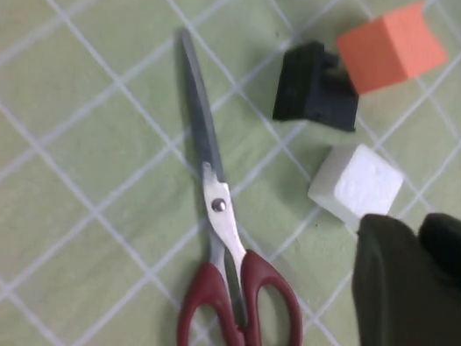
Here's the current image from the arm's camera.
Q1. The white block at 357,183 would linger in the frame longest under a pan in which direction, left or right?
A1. right

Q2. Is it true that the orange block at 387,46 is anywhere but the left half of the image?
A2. yes

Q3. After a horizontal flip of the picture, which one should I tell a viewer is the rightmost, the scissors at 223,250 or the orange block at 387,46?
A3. the scissors

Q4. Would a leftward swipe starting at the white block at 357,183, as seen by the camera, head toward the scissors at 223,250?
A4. yes

